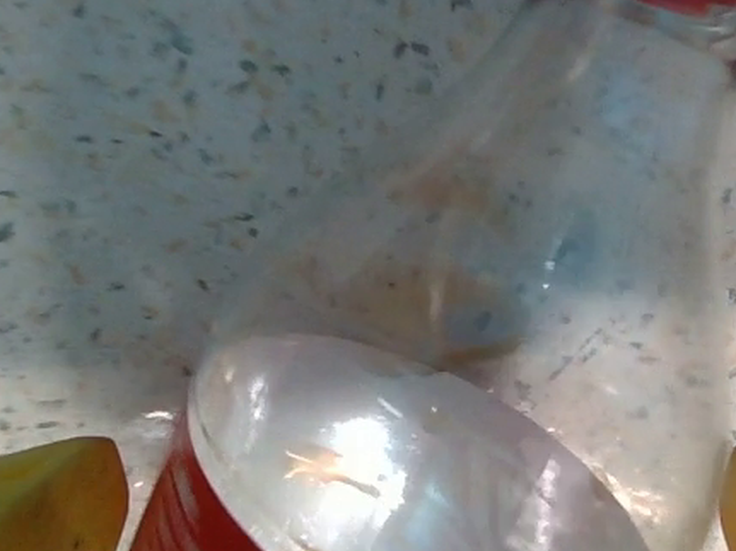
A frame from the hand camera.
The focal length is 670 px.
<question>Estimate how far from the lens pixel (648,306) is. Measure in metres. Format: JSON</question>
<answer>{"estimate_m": 0.114}</answer>
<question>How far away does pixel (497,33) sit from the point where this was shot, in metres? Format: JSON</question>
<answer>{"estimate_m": 0.100}</answer>
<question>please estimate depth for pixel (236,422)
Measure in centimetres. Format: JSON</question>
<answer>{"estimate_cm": 10.0}</answer>
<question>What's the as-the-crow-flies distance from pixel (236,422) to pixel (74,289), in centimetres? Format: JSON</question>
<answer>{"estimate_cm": 3.6}</answer>
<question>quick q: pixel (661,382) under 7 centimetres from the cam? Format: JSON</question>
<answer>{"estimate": false}</answer>
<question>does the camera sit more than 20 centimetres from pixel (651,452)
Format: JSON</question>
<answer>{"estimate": false}</answer>
